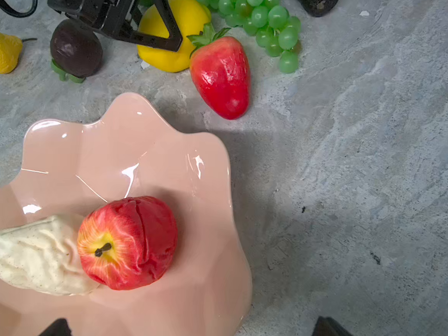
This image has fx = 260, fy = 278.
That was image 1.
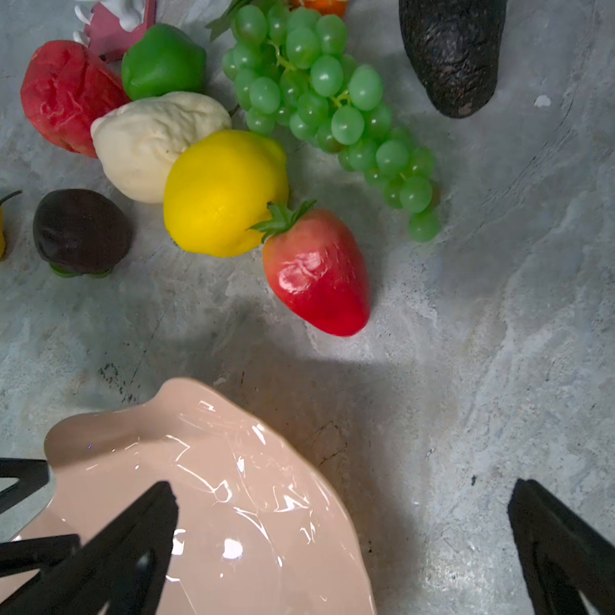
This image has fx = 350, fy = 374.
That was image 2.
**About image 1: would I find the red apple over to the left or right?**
Left

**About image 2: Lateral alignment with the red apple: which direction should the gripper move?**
Left

